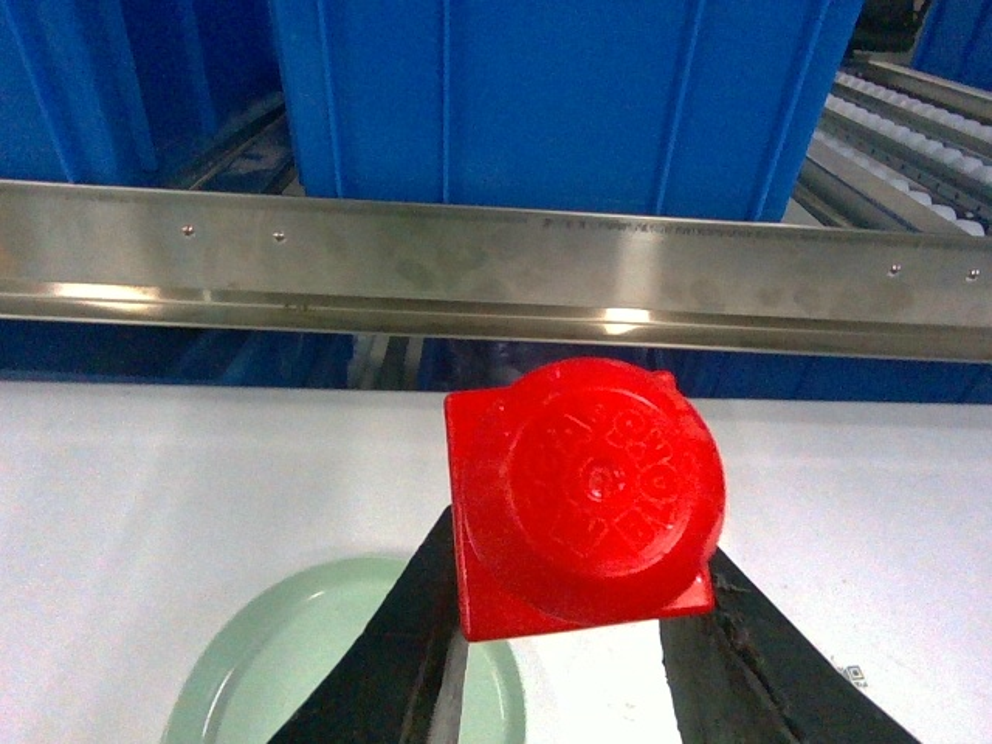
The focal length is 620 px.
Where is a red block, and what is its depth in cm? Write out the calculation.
Position in the image: (586, 473)
Edge pixels: (568, 360), (601, 623)
Apparent size = sqrt((601 - 568)**2 + (623 - 360)**2) = 265 px
True size ~ 3.0 cm
Depth = focal length * true size / apparent size = 620 * 3.0 / 265 = 7.0 cm
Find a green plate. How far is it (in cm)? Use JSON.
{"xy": [295, 631], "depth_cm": 36.7}
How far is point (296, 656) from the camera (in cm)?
35.7
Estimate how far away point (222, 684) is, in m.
0.341
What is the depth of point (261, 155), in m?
0.443
